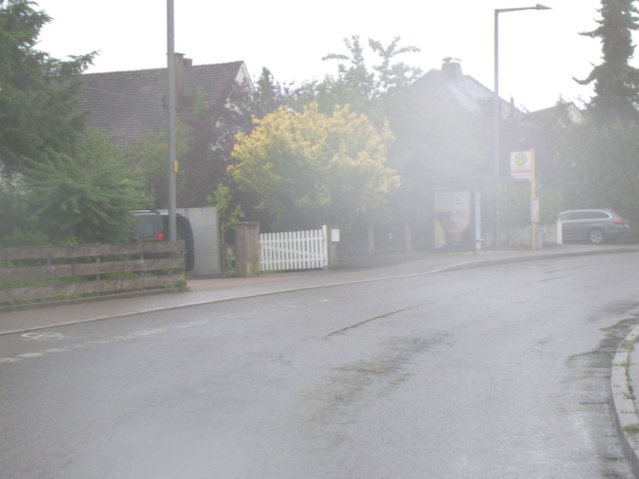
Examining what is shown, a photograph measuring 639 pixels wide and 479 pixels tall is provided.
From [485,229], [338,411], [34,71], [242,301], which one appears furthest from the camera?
[485,229]

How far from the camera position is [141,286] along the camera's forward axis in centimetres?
2897

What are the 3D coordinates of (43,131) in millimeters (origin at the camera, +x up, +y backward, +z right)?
(1881, -29539, -4852)

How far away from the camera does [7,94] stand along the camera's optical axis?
2623 centimetres

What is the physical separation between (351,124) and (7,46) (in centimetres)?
1746

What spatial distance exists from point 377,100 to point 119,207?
868 inches

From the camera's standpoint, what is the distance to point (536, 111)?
6315 centimetres

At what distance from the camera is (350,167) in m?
44.3

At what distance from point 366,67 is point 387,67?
0.64 metres

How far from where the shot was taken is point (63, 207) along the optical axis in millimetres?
28968

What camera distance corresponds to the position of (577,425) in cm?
1242

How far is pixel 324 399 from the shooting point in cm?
1402

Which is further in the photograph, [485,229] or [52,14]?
[485,229]

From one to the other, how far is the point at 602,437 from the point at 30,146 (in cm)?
1927

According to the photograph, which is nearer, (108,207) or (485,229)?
(108,207)

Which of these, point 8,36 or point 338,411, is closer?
point 338,411

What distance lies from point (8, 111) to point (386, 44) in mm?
24601

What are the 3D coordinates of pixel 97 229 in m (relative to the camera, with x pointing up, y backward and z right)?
(0.17, -28.82, -3.80)

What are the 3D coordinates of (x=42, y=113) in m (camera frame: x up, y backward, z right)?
(2.24, -30.18, -4.97)

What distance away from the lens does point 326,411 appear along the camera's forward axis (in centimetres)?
1304

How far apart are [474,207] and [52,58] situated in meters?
23.6

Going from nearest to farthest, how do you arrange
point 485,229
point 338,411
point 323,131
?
point 338,411 → point 323,131 → point 485,229

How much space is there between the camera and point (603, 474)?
10.2m
